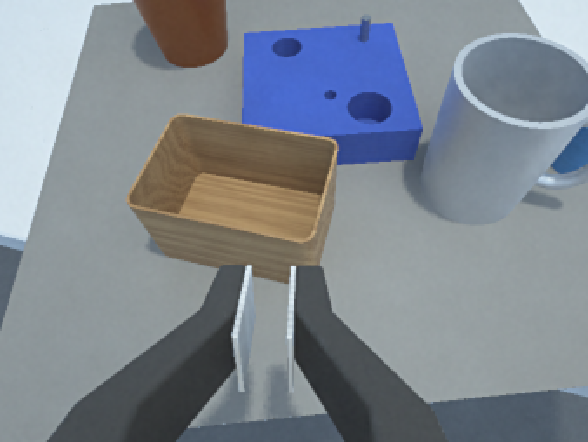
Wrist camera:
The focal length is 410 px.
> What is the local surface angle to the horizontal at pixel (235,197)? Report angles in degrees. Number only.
0
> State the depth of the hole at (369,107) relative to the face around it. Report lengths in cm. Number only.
2.8
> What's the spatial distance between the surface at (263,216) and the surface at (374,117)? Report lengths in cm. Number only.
12.2
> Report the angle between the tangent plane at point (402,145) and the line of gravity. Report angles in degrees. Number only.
0
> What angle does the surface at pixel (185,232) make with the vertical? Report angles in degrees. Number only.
0
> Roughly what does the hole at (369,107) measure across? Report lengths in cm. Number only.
3.3
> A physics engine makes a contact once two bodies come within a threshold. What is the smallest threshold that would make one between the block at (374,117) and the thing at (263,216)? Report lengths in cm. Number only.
0.9
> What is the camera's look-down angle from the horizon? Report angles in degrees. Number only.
59
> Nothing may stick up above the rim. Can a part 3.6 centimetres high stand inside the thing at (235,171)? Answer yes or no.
yes
